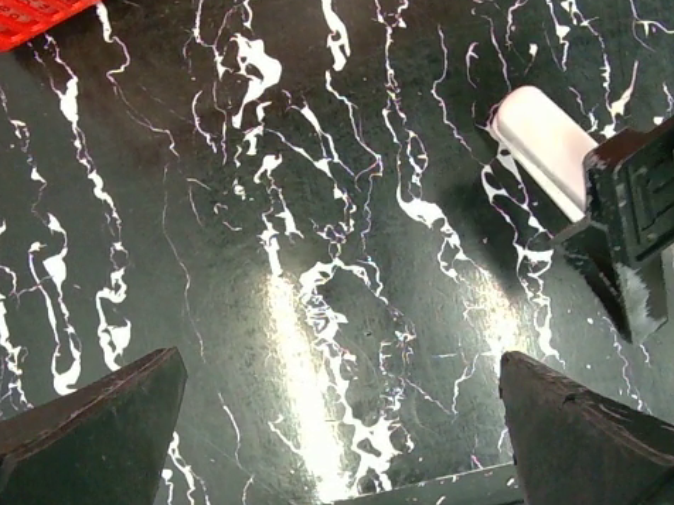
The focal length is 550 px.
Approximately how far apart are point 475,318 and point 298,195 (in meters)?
0.140

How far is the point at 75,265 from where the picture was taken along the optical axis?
368mm

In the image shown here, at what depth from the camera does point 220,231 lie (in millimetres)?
363

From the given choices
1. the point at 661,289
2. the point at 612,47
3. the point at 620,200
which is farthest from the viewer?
the point at 612,47

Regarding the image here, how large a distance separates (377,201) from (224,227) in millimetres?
101

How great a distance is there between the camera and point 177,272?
364mm

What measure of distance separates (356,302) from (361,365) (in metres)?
0.042

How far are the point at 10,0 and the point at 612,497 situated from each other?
36.1 centimetres

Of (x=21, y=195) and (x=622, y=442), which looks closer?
(x=622, y=442)

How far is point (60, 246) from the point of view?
368 millimetres

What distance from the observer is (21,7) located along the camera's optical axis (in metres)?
0.321

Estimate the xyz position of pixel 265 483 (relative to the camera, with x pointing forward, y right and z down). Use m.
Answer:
(0.362, -0.048, 0.155)

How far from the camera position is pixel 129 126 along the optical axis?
36.5 centimetres

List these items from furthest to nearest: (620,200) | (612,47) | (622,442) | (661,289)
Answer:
(612,47) → (661,289) → (620,200) → (622,442)

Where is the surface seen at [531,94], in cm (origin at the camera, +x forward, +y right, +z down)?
(31.8, 11.1, -9.0)

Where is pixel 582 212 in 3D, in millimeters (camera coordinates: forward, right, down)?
(314, 140, -22)

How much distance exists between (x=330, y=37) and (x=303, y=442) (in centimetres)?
26.3

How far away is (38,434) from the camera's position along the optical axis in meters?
0.083

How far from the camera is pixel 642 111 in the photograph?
1.146 ft

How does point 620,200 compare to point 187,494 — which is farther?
point 187,494

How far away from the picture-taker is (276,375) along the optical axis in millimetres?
362

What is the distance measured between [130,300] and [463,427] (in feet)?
0.774
